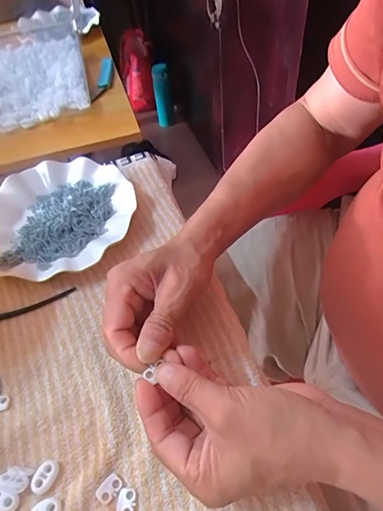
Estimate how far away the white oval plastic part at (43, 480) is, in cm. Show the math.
Endpoints: (54, 460), (35, 494)
True size ≈ 2.8 cm
Apparent size = √((54 − 35)² + (494 − 460)²) = 39 px
Focal length ≈ 370 px
Distance from the camera = focal length × true size / apparent size = 370 × 2.8 / 39 = 26.6 cm
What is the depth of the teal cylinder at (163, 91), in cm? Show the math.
Endpoints: (157, 63), (168, 126)
True size ≈ 25.0 cm
Apparent size = √((168 − 157)² + (126 − 63)²) = 64 px
Distance from the camera = focal length × true size / apparent size = 370 × 25.0 / 64 = 144.5 cm
